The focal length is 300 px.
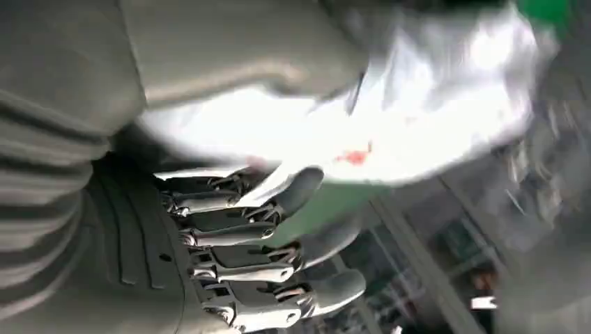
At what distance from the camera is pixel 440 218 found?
2.56 metres

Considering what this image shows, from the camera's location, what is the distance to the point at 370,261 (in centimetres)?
254.1

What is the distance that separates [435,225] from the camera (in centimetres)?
255.4

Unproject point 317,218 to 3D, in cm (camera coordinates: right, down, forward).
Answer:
(4.8, 11.4, 68.8)

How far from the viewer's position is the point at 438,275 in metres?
2.37

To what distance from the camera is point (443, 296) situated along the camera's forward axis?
90.70 inches

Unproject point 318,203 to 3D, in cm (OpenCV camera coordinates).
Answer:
(4.5, 7.2, 62.6)

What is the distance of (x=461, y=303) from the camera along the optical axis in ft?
7.40

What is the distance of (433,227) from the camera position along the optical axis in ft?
8.37

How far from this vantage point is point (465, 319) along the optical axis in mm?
2208

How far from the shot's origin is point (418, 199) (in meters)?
2.66

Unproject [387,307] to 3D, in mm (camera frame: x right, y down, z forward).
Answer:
(728, 1111, 2390)
